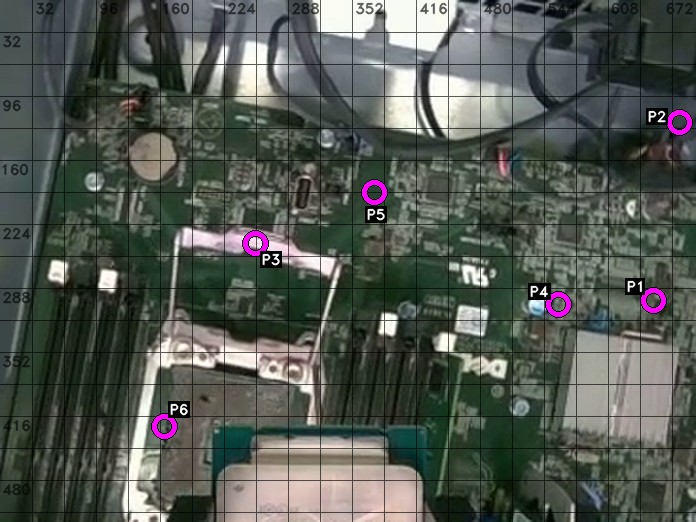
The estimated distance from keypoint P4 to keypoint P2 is 9.1 centimetres.
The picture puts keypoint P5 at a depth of 32.4 centimetres.
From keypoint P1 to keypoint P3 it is 17.2 centimetres.
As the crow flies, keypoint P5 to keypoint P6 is 13.2 centimetres.
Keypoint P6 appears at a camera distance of 31.1 centimetres.
